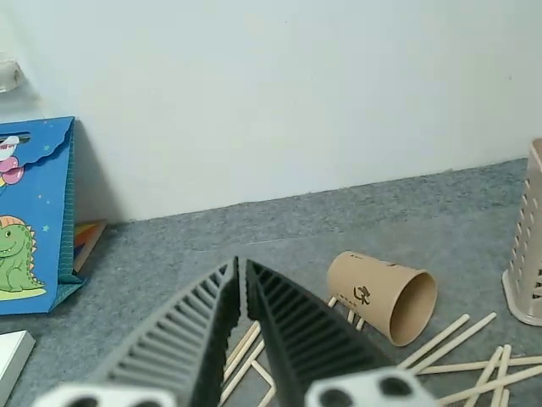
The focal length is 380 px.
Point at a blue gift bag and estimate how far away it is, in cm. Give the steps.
Pixel: (34, 213)
Endpoints: (42, 119), (42, 311)
Size in the image = 311 - 119 = 192 px
Real size ≈ 25.7 cm
Depth = focal length × real size / size in the image = 380 × 25.7 / 192 = 50.9 cm
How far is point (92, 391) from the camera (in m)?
0.073
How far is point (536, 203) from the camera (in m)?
0.308
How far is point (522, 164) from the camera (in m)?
0.552
